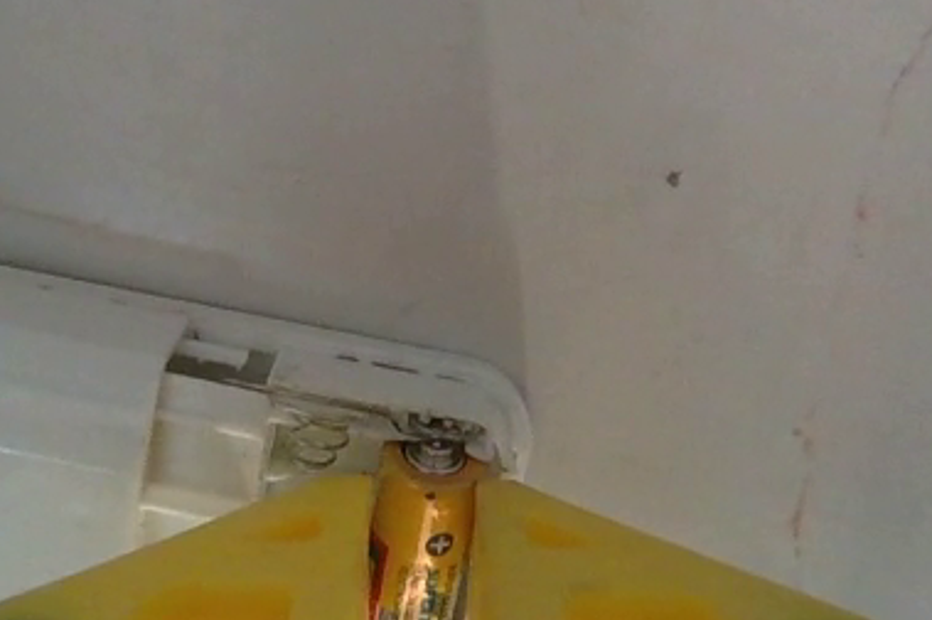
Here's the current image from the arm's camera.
Which direction, right or left, takes the gripper farther from the bare spring at (306, 446)? right
If the robot picked up the gold-orange battery at (421, 601) and carried it over to the bare spring at (306, 446), would it move up or down in the image? up
